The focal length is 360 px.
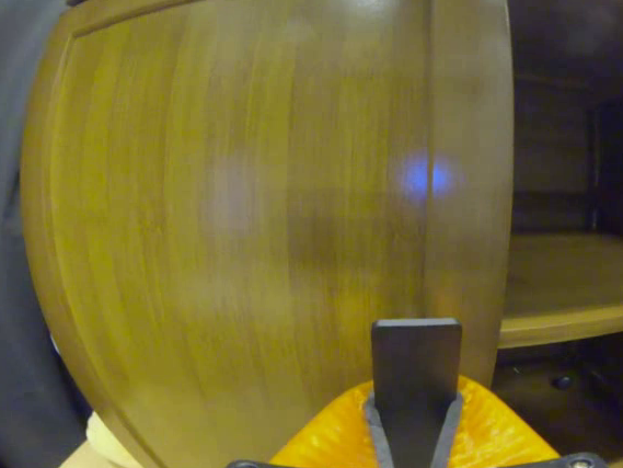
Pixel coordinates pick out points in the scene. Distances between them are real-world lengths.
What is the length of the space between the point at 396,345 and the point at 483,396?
0.042 metres

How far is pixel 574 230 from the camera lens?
0.438 meters

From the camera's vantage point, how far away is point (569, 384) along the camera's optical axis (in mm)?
417

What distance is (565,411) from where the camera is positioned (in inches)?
14.29

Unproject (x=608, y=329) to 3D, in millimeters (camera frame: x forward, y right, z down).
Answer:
(146, 170, 71)

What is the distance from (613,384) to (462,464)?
1.722ft

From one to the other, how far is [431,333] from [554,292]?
0.160m

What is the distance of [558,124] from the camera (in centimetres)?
41.3

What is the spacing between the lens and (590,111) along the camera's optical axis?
0.390 metres

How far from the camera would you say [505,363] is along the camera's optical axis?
20.77 inches

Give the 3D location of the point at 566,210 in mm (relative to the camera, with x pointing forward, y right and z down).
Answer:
(441, 394, -37)

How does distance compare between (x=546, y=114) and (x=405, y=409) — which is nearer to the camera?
(x=405, y=409)

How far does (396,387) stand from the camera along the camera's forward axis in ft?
0.367

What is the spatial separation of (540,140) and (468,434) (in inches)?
20.05

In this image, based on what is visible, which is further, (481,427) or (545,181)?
(545,181)

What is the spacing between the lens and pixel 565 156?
0.423 meters

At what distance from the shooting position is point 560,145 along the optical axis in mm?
422

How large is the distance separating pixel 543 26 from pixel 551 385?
589 mm

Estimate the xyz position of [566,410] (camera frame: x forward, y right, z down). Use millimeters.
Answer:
(364, 356, 322)

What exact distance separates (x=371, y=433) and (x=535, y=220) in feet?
1.607

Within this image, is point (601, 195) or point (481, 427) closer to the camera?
point (481, 427)
